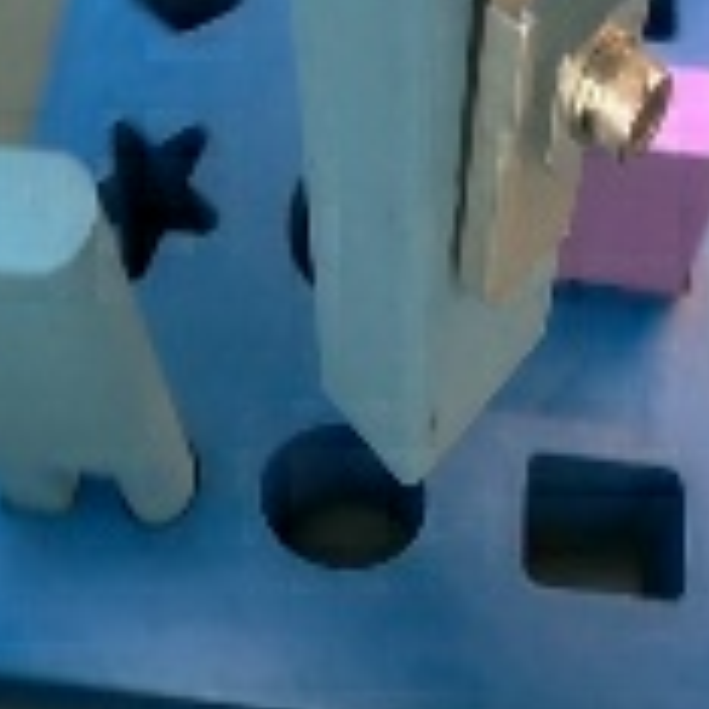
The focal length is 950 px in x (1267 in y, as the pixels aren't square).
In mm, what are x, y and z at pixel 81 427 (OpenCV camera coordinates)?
(-62, 12, 219)

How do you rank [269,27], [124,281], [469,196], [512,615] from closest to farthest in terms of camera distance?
[469,196], [124,281], [512,615], [269,27]

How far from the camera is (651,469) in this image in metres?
0.261

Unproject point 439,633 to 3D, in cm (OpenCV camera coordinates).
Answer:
(2.2, 5.4, 24.5)

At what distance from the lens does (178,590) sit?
25.2cm

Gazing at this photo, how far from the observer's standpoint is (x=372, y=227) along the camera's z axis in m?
0.148

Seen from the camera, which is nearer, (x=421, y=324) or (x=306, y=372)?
(x=421, y=324)

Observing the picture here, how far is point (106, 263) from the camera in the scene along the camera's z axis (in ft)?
0.598

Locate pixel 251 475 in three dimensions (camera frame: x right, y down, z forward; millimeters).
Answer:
(-28, 25, 262)

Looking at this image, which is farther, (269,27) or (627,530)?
(269,27)

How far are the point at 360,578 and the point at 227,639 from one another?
3.7 cm

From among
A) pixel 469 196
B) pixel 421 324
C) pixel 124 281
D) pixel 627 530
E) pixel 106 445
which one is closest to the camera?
pixel 469 196

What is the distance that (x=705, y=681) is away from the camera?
0.239 metres

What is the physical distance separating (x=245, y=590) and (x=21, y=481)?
0.062 meters

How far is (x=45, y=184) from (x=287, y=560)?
0.357 ft

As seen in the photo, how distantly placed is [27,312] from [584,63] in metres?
0.113

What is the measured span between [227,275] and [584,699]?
0.135 m

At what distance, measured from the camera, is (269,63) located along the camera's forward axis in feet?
1.020

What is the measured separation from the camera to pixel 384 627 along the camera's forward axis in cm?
24.7

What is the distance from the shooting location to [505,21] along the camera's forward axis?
111mm

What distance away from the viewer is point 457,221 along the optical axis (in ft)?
0.467

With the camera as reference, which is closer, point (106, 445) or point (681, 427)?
point (106, 445)

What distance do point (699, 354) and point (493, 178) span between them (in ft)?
0.535
